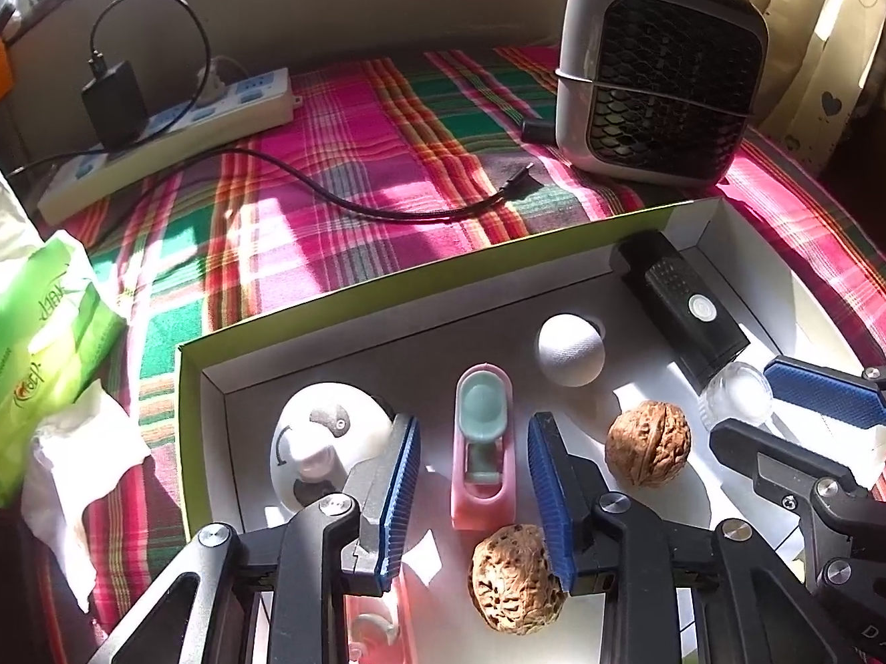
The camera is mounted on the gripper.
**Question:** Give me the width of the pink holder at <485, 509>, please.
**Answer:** Just about 0.7 inches.

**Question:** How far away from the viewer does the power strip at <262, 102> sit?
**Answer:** Approximately 9.7 inches.

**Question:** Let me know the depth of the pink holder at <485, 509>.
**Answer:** It's about 4.1 inches away.

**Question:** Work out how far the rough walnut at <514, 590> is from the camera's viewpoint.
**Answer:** I'd say 3.3 inches.

